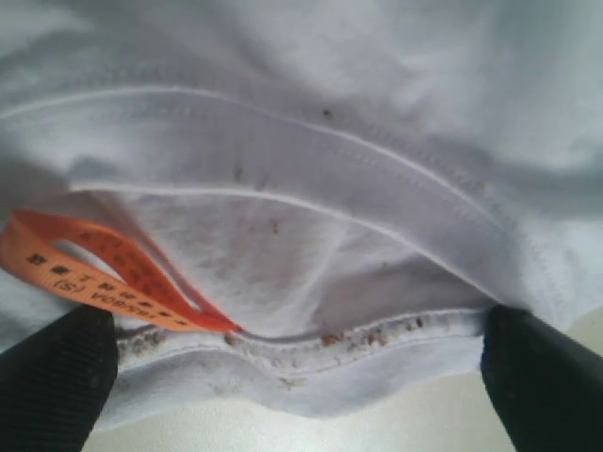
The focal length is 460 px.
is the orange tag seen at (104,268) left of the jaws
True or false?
True.
